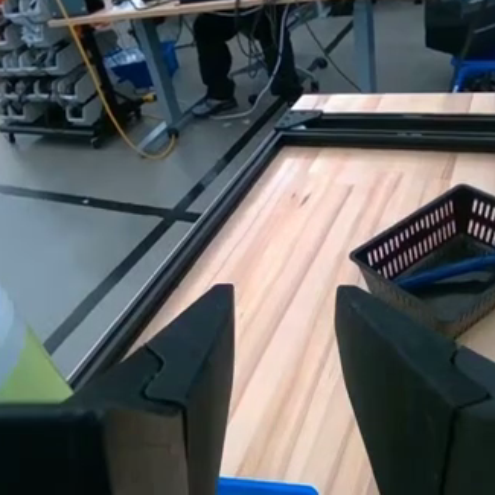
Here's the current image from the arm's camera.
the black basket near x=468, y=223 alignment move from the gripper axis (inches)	8.6 right, then 4.4 down
